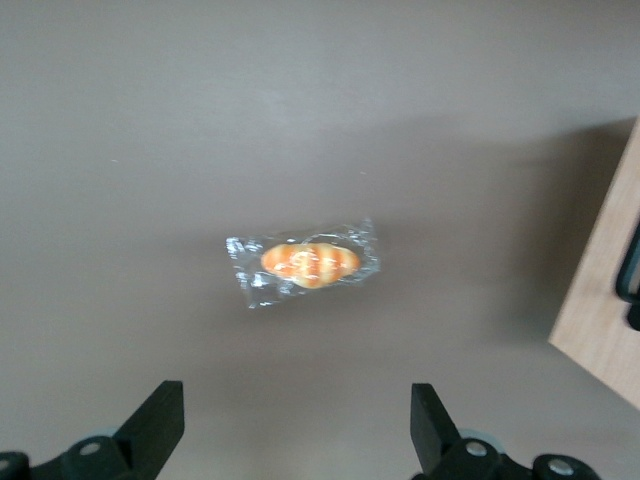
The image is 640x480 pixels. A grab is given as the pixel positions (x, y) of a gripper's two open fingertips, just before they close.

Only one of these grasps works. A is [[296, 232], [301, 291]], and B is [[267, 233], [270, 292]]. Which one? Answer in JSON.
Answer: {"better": "A", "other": "slips"}

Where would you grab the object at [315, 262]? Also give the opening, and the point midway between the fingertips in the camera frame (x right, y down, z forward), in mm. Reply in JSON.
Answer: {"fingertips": [[315, 289], [316, 234]], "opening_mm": 81, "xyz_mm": [-10, 24, 549]}

